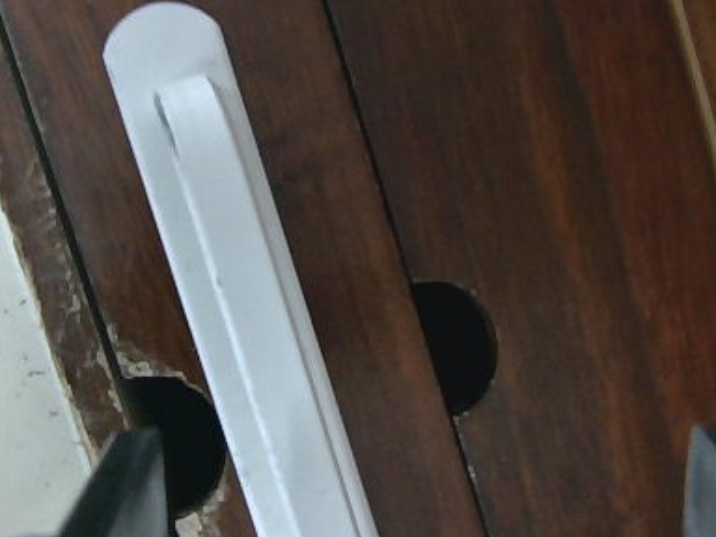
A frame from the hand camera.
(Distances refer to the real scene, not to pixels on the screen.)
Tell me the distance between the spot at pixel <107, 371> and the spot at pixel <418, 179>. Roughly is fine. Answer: ~96 millimetres
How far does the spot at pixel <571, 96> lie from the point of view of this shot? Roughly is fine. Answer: The camera is 246 millimetres from the spot at pixel <571, 96>.
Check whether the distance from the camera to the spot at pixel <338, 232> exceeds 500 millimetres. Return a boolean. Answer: false
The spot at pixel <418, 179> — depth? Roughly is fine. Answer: It's about 239 millimetres away.
